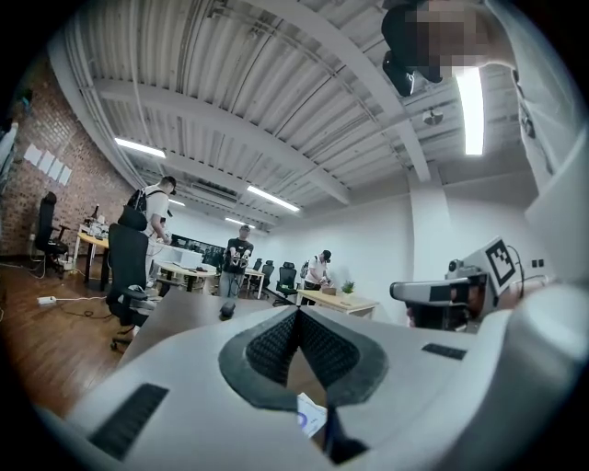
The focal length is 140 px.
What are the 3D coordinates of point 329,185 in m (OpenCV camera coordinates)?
(0.602, -0.969, 2.496)

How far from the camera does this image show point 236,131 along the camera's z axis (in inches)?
61.12

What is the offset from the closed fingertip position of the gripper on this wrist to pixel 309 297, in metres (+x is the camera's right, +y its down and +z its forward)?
(0.181, 0.858, 1.865)

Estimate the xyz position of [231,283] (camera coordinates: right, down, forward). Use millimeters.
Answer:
(-956, 690, 1867)

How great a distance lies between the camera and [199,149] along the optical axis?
7.360ft

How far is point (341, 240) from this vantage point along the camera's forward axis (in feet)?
9.702

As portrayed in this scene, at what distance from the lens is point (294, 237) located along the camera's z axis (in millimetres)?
4338

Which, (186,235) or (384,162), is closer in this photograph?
(384,162)

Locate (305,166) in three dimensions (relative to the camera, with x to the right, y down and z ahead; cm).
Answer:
(13.6, -119.3, 219.2)

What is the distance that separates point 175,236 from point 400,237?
22.436 ft

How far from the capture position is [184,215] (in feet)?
14.300

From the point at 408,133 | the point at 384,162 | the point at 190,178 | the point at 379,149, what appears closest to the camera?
the point at 408,133

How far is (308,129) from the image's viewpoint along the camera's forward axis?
1.703 m

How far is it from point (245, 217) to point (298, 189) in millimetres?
2898

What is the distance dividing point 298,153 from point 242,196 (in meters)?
2.605

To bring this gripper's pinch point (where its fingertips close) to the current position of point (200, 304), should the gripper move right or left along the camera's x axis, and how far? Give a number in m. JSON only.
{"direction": "left", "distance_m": 0.601}

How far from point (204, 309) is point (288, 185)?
294.0cm

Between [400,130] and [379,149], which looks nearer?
[400,130]

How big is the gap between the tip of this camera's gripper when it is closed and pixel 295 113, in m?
2.187

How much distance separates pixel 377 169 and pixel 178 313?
3084mm

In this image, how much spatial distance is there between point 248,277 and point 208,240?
2.117 meters

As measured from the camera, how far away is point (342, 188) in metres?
2.771

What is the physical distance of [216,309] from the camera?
2.377ft

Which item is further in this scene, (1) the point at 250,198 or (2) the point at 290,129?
(1) the point at 250,198

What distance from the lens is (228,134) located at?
1.564 metres

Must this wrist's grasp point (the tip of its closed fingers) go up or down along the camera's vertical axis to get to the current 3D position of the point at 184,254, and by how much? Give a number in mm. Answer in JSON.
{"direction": "down", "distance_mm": 194}

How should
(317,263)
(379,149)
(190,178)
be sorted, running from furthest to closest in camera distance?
(190,178)
(317,263)
(379,149)
